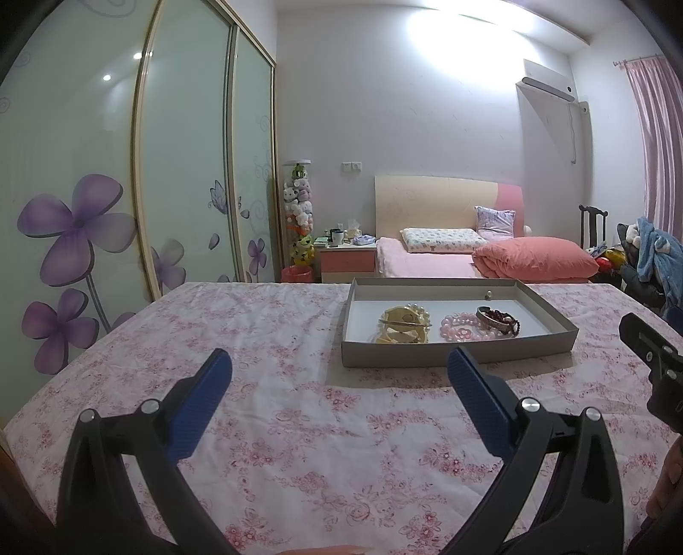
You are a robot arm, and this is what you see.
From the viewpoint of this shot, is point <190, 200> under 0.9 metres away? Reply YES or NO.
NO
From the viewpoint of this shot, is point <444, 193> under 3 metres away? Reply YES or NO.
YES
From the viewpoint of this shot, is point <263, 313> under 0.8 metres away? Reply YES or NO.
YES
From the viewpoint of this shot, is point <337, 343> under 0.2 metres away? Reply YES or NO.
NO
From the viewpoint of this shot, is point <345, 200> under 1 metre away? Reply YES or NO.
NO
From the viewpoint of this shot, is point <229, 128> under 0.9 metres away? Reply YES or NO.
NO
